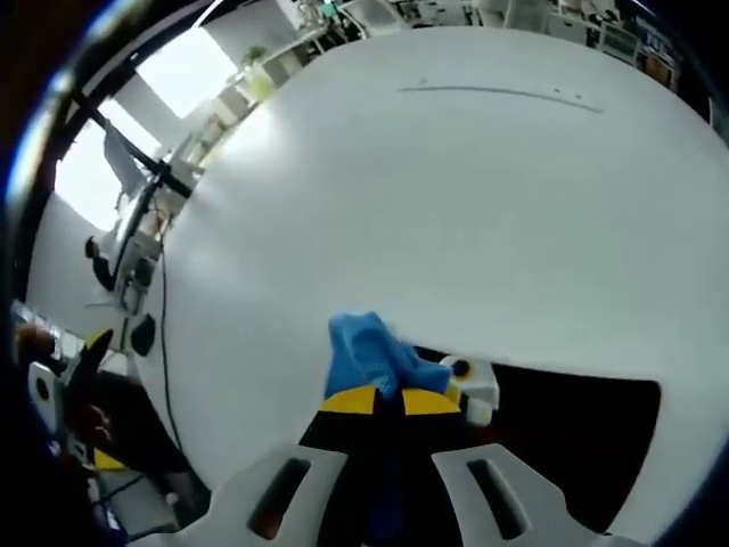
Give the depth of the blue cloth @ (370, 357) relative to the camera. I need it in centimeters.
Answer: Roughly 11.2 cm.
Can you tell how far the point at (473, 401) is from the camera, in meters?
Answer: Roughly 0.113 m.
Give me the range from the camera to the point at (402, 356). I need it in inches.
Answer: Roughly 4.4 in.
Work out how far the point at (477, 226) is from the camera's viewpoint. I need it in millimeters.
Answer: Roughly 159 mm.
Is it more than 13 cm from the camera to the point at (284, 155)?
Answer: Yep.
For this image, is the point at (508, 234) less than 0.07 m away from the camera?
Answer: Nope.
